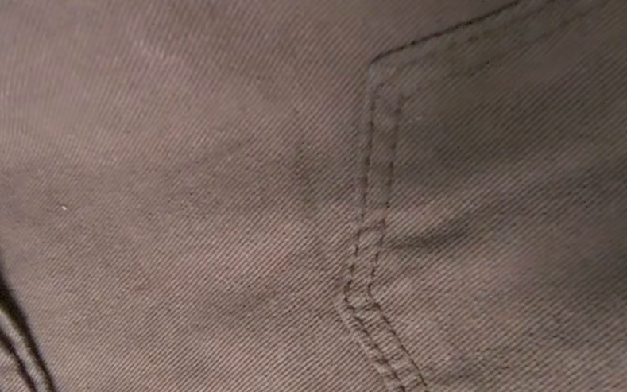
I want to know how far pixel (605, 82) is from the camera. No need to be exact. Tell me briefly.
Approximately 0.11 m.
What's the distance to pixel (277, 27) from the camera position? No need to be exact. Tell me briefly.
Approximately 0.13 m.
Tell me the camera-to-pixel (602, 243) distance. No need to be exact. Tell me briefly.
It's about 0.12 m away.
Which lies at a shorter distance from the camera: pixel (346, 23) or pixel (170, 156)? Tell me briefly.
Pixel (346, 23), by the look of it.
